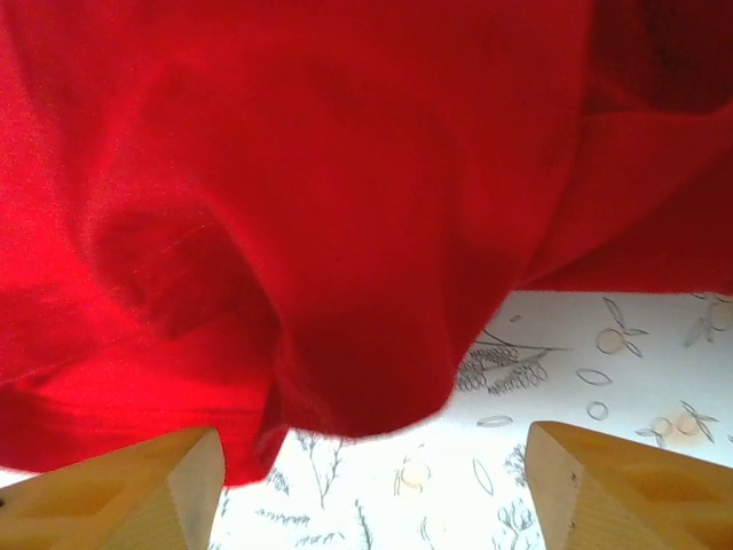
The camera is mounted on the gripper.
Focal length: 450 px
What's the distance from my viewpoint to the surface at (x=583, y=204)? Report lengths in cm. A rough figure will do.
9 centimeters.
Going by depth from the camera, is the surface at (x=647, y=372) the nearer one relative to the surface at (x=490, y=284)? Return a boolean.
False
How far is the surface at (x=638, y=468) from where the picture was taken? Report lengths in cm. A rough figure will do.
7 centimeters.
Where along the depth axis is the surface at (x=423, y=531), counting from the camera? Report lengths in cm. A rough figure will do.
14 centimeters.
